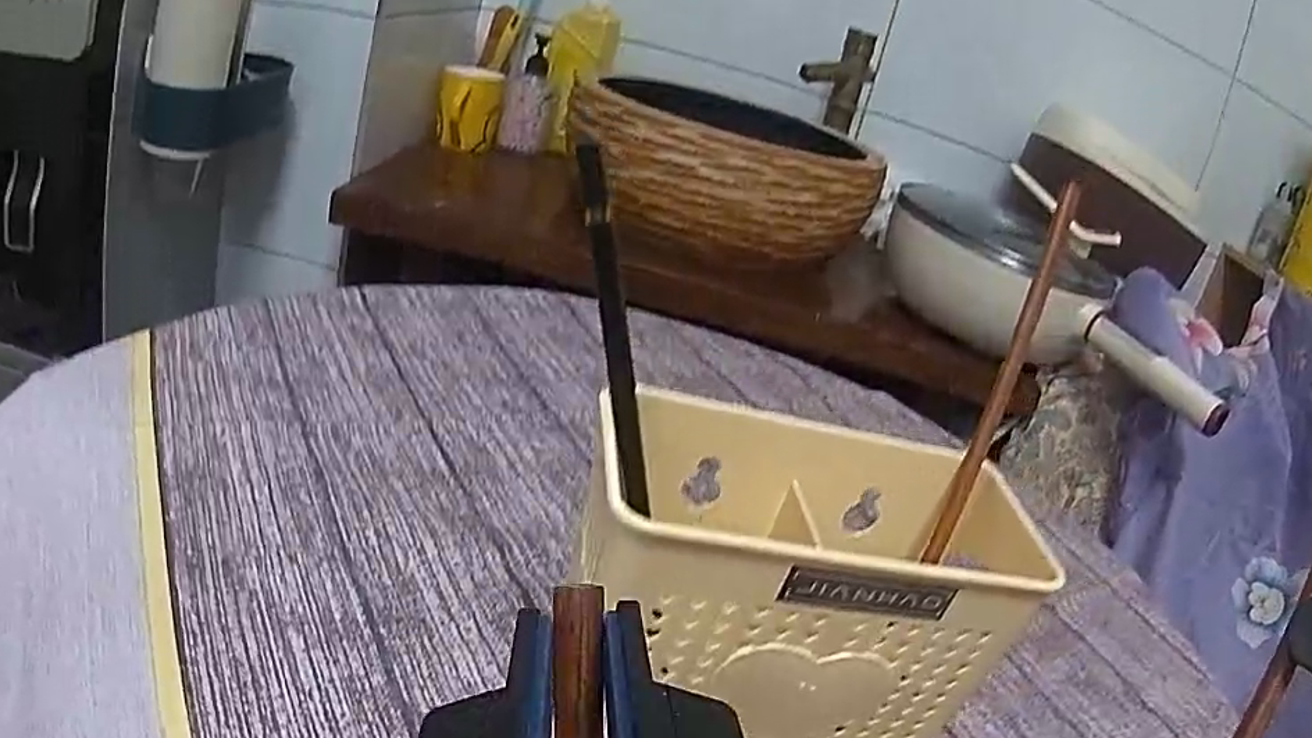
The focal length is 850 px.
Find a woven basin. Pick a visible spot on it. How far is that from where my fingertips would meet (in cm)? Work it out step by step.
Where the fingertips would meet: at (575, 633), depth ≈ 13.1 cm
Woven basin: at (724, 177), depth ≈ 81.6 cm
Forward = object depth − fingertip depth = 81.6 − 13.1 = 68.5 cm
Right of the fingertips ≈ 14.7 cm
Down from the fingertips ≈ -26.6 cm
Total distance = √(forward² + right² + down²) = √(68.5² + 14.7² + (-26.6)²) = 74.9 cm
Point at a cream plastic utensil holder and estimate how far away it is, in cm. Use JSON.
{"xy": [785, 596], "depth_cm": 21.5}
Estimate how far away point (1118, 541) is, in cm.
78.6
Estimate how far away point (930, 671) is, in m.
0.23
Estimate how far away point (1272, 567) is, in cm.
82.6
